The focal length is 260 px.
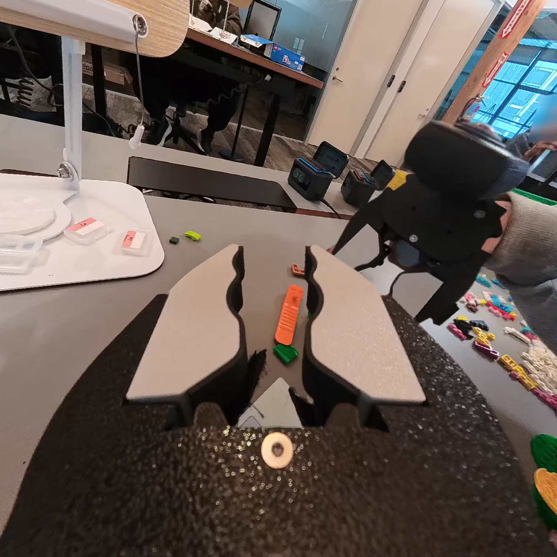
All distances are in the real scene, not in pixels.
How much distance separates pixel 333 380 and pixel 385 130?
529.0cm

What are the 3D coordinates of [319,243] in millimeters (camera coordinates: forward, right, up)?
(382, 58, 52)

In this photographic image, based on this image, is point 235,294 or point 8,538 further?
point 235,294

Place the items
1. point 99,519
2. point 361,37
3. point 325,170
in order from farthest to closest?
point 361,37
point 325,170
point 99,519

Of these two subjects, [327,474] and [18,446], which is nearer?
[327,474]

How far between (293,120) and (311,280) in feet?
14.323

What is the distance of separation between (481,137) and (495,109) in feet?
20.580

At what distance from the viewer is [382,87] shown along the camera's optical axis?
12.554ft

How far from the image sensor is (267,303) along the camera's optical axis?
0.855ft

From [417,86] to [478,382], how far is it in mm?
5222

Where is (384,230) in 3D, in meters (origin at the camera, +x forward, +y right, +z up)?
(0.223, 0.089, 0.042)

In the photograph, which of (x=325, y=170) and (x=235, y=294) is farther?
(x=325, y=170)

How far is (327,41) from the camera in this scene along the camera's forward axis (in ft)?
10.498

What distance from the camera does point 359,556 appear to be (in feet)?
0.132

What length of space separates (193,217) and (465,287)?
0.287 metres

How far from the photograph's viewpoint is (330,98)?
145.45 inches

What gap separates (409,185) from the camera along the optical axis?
0.664ft

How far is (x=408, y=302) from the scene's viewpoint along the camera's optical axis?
0.204 meters

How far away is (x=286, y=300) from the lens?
0.262 metres

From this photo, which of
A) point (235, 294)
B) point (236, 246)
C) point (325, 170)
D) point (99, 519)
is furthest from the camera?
point (325, 170)

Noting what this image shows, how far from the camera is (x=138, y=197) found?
30.9 centimetres

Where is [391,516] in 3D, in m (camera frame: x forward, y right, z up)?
(0.044, 0.018, -0.037)

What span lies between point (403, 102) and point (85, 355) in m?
5.316
